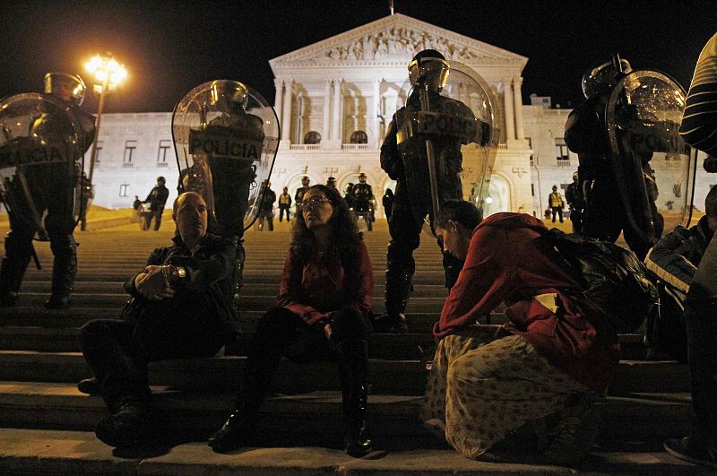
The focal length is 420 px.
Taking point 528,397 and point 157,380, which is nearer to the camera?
point 528,397

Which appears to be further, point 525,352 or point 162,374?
point 162,374

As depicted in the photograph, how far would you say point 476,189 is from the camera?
3.27 m

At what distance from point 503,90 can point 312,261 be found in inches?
1445

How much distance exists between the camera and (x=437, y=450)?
1922 mm

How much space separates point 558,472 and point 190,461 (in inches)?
59.8

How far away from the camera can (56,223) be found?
363 cm

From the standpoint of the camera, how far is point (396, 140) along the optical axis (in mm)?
3236

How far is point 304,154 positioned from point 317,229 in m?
31.2

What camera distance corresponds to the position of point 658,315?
2291mm

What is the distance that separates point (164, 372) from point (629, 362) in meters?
2.79

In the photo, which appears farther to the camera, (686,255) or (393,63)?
(393,63)

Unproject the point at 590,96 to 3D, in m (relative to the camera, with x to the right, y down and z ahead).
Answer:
(2.00, -1.22, 3.59)

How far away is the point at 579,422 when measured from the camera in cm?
173

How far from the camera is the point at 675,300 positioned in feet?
7.45

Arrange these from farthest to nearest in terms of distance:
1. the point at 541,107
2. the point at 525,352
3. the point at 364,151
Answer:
the point at 541,107 → the point at 364,151 → the point at 525,352

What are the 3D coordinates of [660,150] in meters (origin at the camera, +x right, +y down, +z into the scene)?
(2.32, -0.67, 3.20)

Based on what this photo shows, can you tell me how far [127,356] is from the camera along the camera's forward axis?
2.15m

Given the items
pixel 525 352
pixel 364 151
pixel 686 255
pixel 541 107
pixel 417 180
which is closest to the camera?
pixel 525 352

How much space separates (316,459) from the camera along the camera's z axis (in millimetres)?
1826

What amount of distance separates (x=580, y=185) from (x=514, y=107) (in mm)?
34555

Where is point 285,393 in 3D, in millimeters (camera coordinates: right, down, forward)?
(-419, 895, 2393)

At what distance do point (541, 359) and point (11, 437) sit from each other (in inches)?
101
